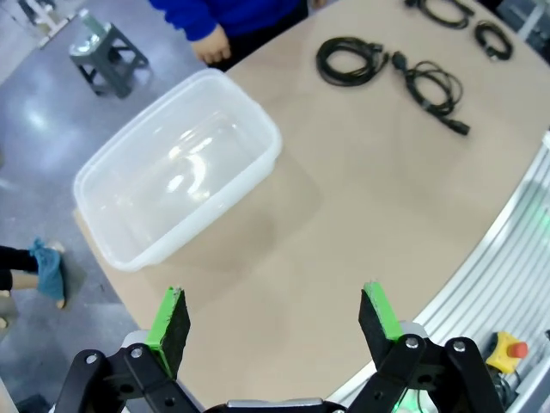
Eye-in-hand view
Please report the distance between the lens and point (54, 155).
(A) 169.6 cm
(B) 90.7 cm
(A)
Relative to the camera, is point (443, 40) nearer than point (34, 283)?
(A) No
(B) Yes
(B)
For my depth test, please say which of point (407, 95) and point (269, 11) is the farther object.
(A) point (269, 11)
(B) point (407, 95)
(A)
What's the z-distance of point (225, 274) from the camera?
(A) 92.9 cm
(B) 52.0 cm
(B)
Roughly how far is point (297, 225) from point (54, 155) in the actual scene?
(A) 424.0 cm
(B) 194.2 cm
(B)
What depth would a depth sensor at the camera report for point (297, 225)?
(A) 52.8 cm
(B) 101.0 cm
(A)
